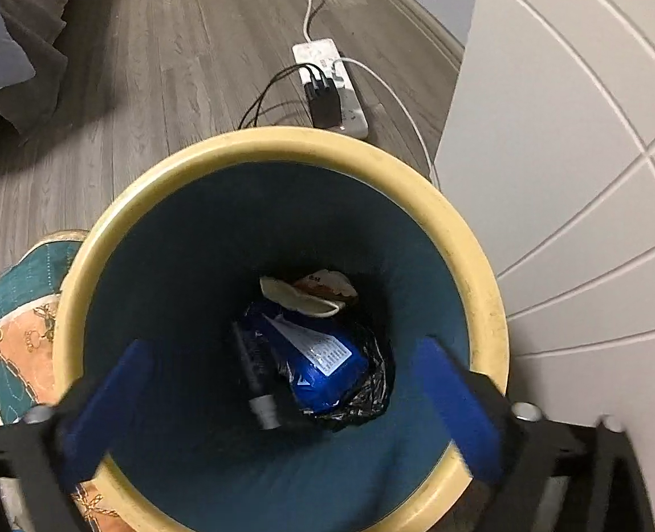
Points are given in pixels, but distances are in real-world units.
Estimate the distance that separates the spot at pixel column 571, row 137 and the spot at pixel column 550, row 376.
21.6 centimeters
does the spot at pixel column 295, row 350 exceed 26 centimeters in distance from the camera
yes
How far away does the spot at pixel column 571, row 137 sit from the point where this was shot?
17.3 centimeters
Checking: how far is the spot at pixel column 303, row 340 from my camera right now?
35.7 centimeters
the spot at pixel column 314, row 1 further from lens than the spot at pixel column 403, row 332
yes
